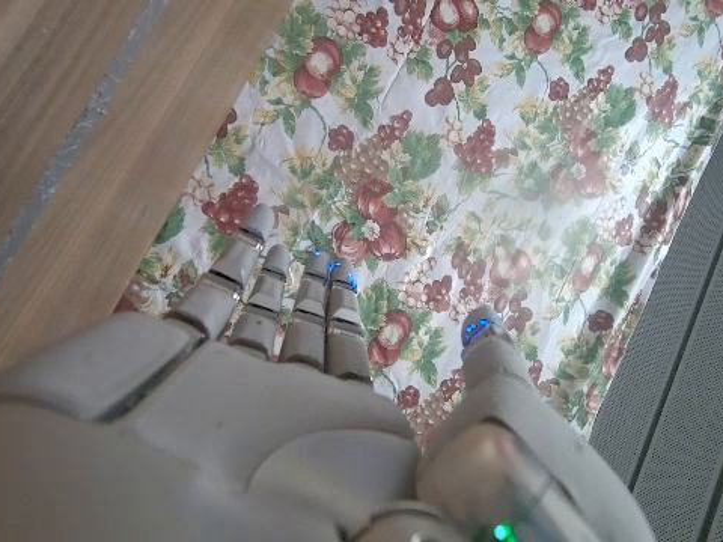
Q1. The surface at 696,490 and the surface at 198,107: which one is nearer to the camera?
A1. The surface at 198,107

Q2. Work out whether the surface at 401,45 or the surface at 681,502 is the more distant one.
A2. The surface at 681,502

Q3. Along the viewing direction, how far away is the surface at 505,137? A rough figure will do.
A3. Roughly 62 cm

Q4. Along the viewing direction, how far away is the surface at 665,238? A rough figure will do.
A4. Roughly 70 cm

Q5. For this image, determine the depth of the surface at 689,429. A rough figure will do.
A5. Roughly 110 cm

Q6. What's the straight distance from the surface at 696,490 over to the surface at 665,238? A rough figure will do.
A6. Roughly 85 cm

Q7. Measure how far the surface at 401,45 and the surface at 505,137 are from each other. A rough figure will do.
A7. Roughly 23 cm

